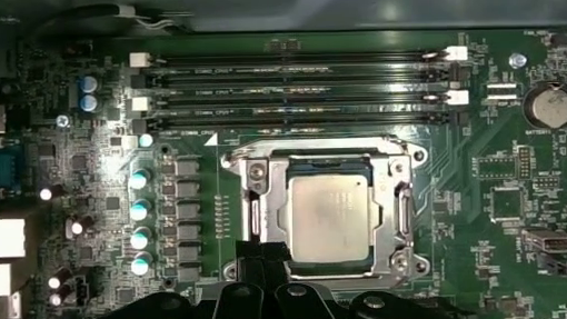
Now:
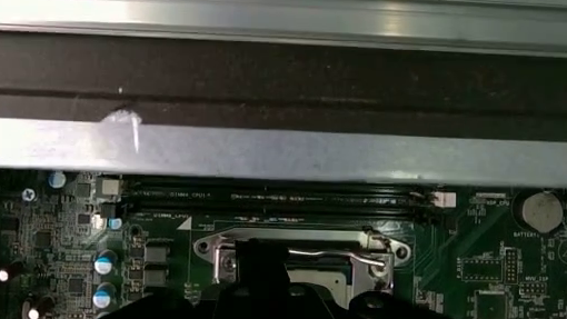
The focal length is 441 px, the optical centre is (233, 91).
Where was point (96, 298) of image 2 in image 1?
[133, 212]
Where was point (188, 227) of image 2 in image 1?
[214, 143]
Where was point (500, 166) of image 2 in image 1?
out of view
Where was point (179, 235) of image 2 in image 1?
[206, 151]
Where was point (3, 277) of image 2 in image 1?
[46, 195]
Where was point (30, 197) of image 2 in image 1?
[64, 123]
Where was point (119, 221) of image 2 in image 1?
[150, 139]
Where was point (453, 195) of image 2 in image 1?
[465, 92]
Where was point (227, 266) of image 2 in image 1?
[254, 174]
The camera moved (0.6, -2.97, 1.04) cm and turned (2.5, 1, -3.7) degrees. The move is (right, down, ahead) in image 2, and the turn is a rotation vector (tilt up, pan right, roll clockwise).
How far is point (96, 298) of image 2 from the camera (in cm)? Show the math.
Same point in image 1: (133, 212)
Lens distortion: small
Corrected for the turn = (133, 212) rotated by (-2.5, -1, 3.7) degrees = (115, 226)
Parallax in y = 226 - 298 = -72 px
Pixels from centre = 226 - 91 = 135 px
Depth = (focal length × move down - pixels from centre × move ahead) / parallax = (441 × (-2.97) - 135 × 1.04) / (-72) = (-1309.77 - 140.4) / (-72) = -1450.17 / (-72) = 20.1 cm
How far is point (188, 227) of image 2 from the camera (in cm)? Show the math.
Same point in image 1: (214, 143)
Lens distortion: small
Corrected for the turn = (214, 143) rotated by (-2.5, -1, 3.7) degrees = (202, 161)
Parallax in y = 161 - 227 = -66 px
Pixels from centre = 161 - 91 = 70 px
Depth = (focal length × move down - pixels from centre × move ahead) / parallax = (441 × (-2.97) - 70 × 1.04) / (-66) = (-1309.77 - 72.8) / (-66) = -1382.57 / (-66) = 20.9 cm
